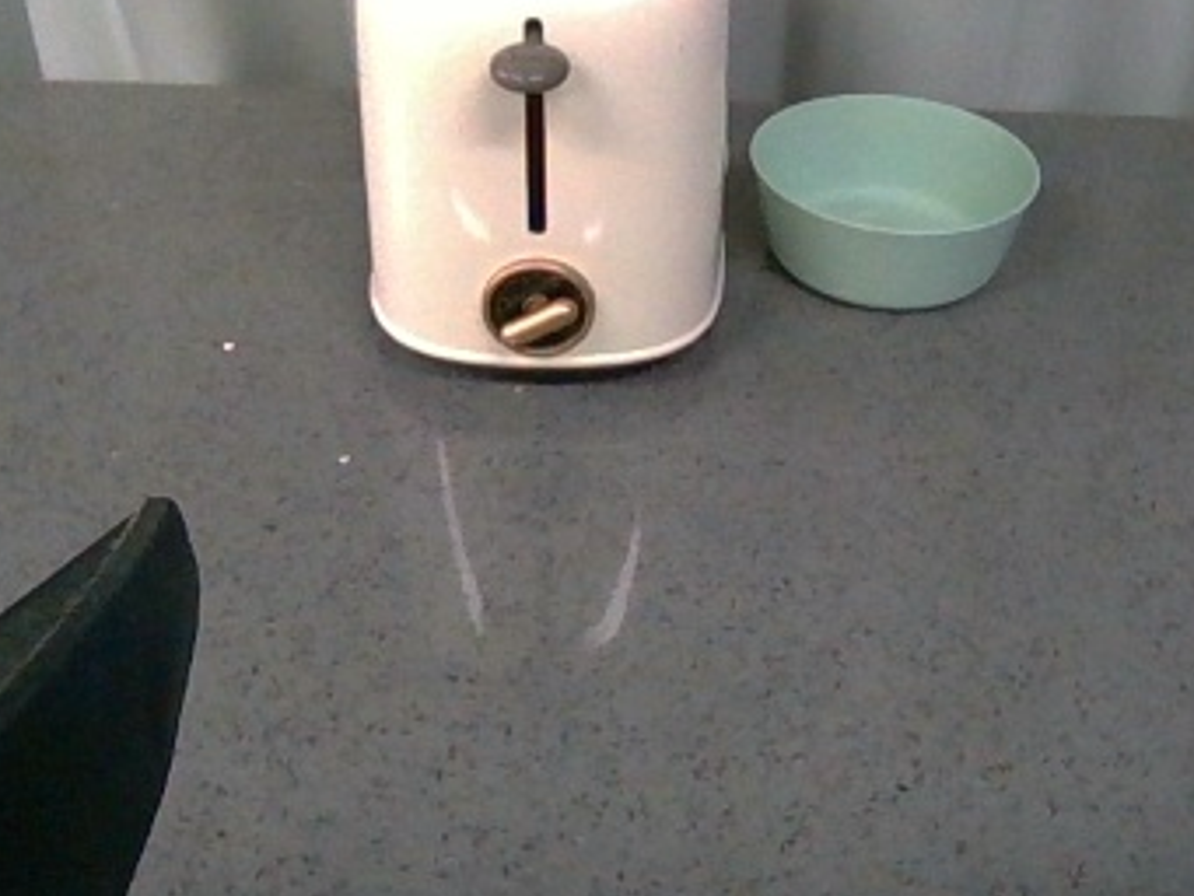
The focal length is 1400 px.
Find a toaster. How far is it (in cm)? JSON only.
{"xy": [540, 61], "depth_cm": 42.9}
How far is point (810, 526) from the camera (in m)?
0.46
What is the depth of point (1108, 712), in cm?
39.5
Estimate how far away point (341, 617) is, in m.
0.42
